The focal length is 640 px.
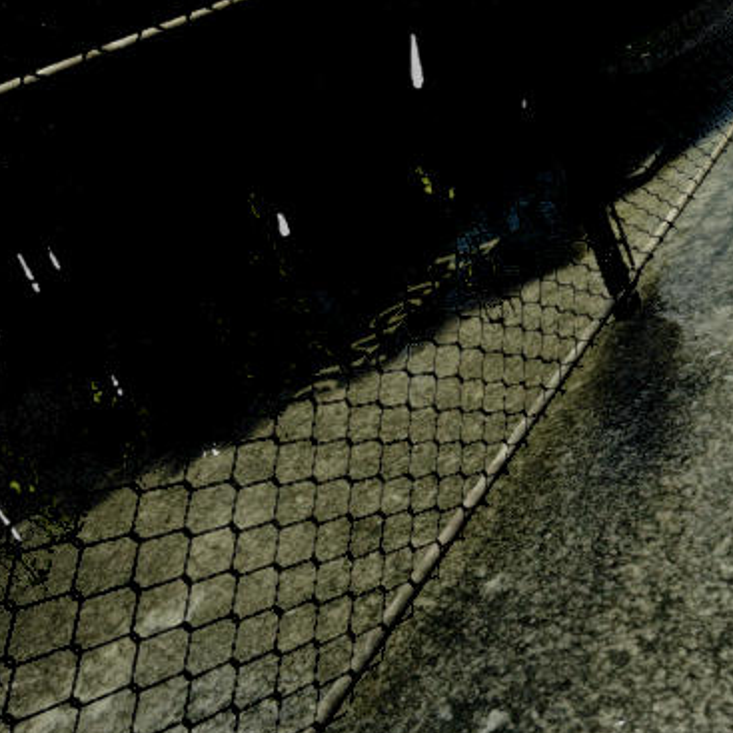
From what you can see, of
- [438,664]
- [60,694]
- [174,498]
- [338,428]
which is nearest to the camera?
[438,664]

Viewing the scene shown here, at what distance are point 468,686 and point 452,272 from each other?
3461 millimetres

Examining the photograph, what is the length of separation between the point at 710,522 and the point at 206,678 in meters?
1.44

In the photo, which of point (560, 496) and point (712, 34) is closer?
point (560, 496)

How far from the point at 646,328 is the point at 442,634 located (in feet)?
4.96

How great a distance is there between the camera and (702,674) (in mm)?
1253

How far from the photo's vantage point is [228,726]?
63.5 inches

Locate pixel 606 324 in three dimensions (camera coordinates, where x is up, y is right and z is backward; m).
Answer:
(0.13, 0.87, -2.56)

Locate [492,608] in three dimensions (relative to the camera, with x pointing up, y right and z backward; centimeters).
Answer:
(-62, 31, -161)

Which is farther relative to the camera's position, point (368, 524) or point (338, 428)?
point (338, 428)

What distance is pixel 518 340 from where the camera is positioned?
3035 millimetres

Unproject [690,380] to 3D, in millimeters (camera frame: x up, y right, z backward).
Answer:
(-63, 977, -2140)

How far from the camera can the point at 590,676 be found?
133cm

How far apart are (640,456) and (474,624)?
701 millimetres

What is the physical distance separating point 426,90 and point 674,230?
8.72 ft

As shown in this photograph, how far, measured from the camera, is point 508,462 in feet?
6.58

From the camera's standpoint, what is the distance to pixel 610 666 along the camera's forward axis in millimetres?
1333

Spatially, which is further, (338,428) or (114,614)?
(338,428)

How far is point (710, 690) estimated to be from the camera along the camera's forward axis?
122 cm

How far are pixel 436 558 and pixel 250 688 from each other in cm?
65

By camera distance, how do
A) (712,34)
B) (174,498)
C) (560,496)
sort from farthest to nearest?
(712,34), (174,498), (560,496)

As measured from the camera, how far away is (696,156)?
4197 millimetres

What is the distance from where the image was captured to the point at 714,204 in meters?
3.37
